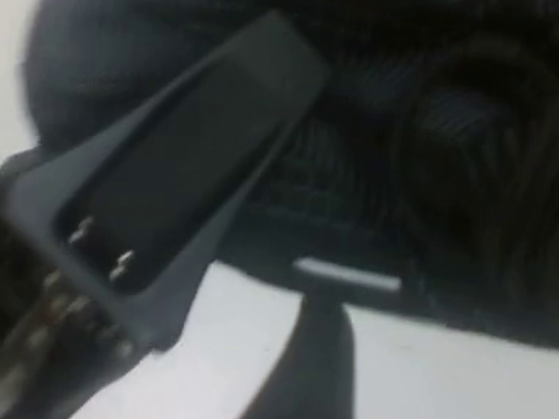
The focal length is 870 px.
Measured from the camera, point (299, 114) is 195 millimeters away.
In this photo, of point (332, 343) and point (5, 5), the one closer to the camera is point (332, 343).
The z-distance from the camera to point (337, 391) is 89 millimeters.
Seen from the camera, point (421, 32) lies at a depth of 179 millimeters.
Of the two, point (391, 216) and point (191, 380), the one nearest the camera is point (391, 216).
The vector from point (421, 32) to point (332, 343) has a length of 96 millimeters.
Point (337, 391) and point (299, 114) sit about 113 millimeters from each other.
